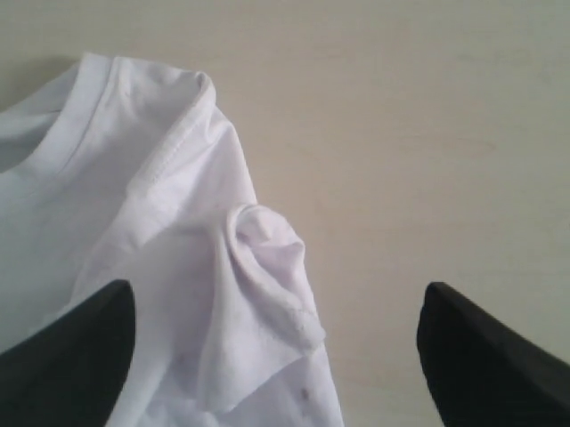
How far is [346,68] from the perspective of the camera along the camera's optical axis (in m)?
0.26

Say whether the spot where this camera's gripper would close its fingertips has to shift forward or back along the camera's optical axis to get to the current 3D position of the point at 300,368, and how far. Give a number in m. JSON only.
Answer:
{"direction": "forward", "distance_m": 0.068}

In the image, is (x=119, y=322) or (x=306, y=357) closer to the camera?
(x=119, y=322)

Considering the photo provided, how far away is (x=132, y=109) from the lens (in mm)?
226

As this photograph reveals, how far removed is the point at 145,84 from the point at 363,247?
5.61 inches

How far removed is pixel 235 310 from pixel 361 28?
17.9cm

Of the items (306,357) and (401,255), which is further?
(401,255)

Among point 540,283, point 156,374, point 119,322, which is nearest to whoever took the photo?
point 119,322

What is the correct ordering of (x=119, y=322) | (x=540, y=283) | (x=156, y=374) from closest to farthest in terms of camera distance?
(x=119, y=322)
(x=156, y=374)
(x=540, y=283)

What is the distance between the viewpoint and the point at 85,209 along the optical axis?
0.21 metres

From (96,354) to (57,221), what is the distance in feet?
0.42

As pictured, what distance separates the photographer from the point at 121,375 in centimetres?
10.9

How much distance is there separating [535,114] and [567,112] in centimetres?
1.8

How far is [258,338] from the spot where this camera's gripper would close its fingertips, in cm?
7.4

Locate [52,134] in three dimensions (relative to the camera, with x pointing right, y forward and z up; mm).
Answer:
(-113, 216, 30)

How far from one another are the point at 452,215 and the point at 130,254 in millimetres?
165

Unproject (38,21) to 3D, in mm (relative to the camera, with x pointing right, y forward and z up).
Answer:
(-148, 268, 105)

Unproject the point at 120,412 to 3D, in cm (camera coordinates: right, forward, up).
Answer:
(-6.6, 18.0, -8.8)

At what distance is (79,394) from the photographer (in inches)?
3.48

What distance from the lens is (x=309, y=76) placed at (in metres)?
0.26

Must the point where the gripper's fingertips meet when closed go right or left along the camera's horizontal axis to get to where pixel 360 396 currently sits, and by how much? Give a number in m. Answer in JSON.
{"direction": "right", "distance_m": 0.038}

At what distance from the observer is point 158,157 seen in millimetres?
220

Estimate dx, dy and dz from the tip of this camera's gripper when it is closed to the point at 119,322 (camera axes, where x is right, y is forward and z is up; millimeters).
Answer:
(-39, -14, 1)

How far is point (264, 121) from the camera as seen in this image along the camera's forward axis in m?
0.25

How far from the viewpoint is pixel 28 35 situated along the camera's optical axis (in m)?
0.27

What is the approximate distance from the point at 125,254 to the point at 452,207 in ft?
0.55

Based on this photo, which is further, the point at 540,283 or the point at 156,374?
the point at 540,283
